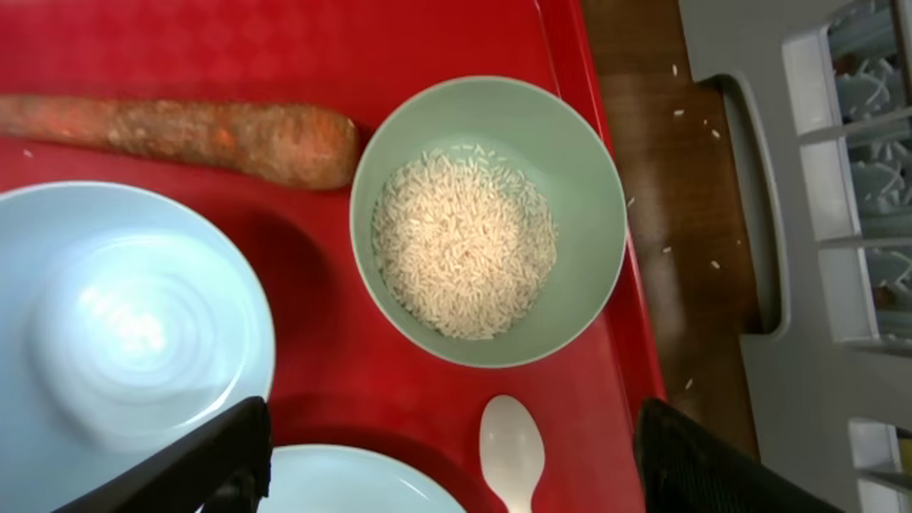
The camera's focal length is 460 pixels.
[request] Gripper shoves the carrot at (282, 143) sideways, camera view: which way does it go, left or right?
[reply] left
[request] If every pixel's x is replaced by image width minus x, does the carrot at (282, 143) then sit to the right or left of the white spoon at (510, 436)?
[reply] right
